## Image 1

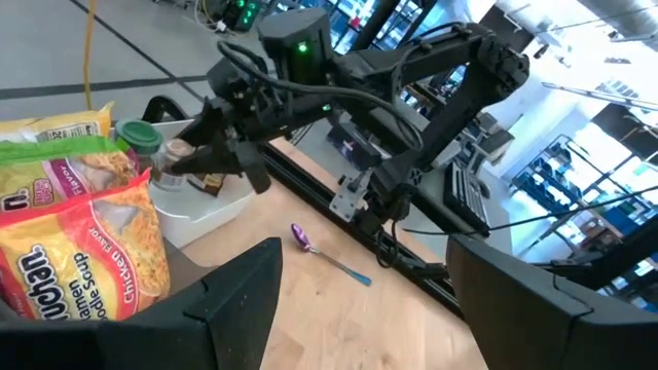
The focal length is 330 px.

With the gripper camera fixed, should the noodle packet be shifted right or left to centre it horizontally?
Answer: right
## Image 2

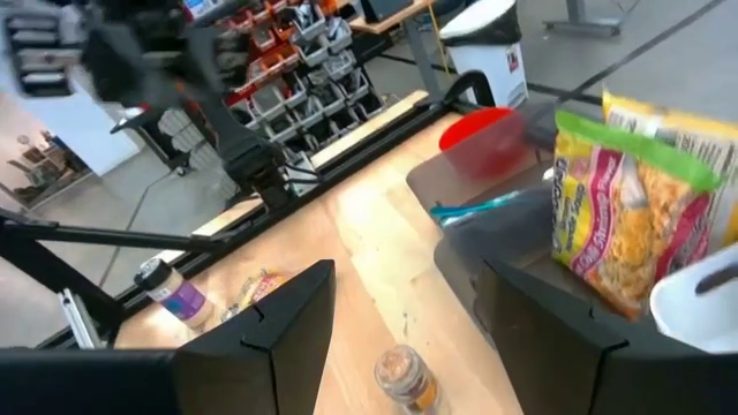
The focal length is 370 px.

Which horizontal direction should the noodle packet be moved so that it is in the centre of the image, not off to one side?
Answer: left
